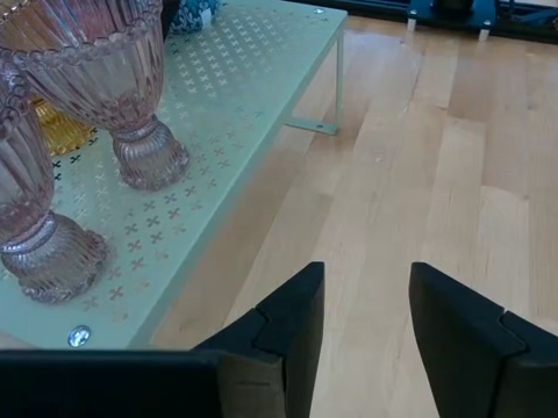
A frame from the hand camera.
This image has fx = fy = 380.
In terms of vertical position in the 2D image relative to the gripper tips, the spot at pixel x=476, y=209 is further up.
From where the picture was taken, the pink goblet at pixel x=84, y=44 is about 0.137 meters away.
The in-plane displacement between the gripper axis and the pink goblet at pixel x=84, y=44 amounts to 0.101 meters to the left and 0.067 meters up.
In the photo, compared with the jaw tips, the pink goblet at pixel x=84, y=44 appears higher.
